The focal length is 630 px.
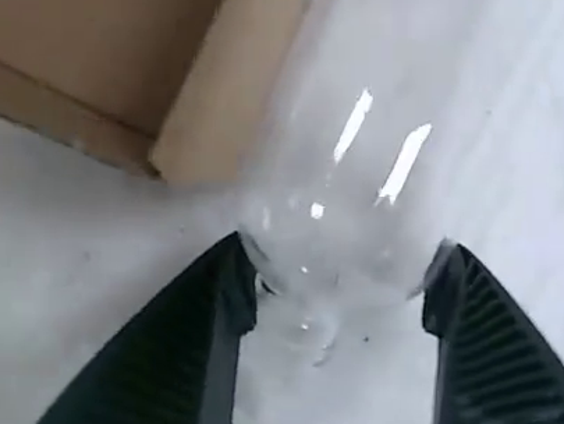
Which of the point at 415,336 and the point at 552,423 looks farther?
the point at 415,336

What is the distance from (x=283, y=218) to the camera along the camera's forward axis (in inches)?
5.23

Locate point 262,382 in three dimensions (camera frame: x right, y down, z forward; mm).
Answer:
(-4, 35, 131)

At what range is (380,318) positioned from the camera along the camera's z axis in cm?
12.9

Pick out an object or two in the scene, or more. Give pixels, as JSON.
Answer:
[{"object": "clear bottle", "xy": [371, 141]}]

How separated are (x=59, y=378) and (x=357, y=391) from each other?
62mm

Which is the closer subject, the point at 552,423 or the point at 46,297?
the point at 552,423

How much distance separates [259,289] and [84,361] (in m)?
0.04

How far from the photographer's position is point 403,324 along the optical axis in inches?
5.07

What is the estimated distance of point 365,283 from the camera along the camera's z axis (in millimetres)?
130

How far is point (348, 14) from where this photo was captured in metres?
0.13

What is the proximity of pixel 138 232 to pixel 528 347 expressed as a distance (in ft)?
0.26

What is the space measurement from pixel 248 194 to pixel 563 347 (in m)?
0.07

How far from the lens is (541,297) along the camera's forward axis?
0.12 meters

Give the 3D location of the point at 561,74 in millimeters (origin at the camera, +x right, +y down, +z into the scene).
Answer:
(57, -28, 123)

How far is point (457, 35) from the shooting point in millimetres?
128

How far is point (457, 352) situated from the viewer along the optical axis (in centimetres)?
9.8
